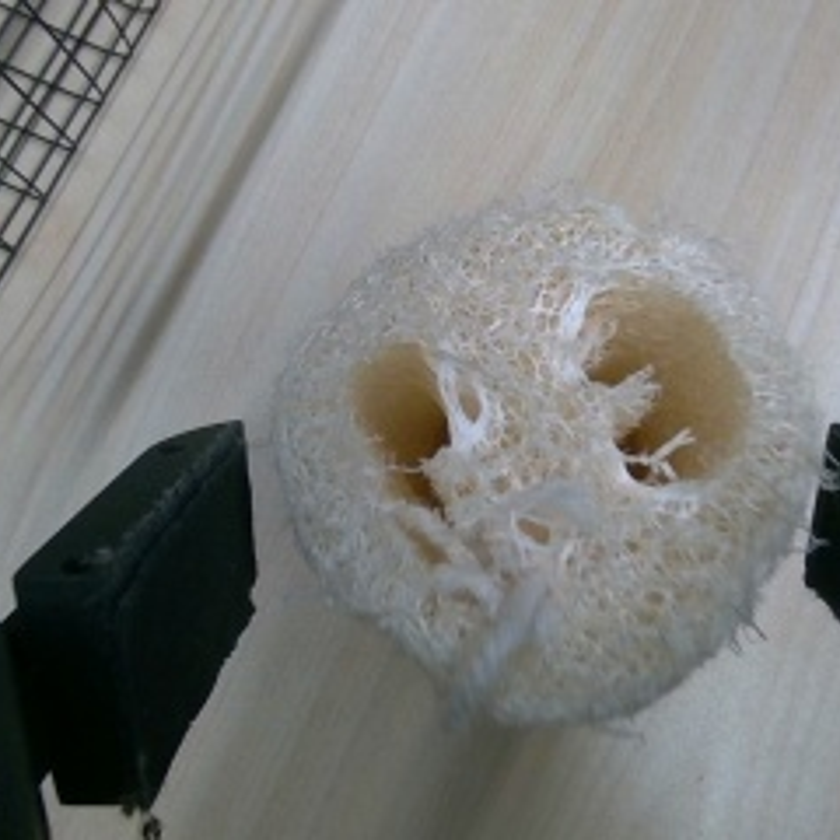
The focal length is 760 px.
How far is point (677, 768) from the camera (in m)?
0.15
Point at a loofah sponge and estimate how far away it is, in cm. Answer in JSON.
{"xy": [547, 467], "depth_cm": 8.3}
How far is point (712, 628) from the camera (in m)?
0.08
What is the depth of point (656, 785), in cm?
15.4
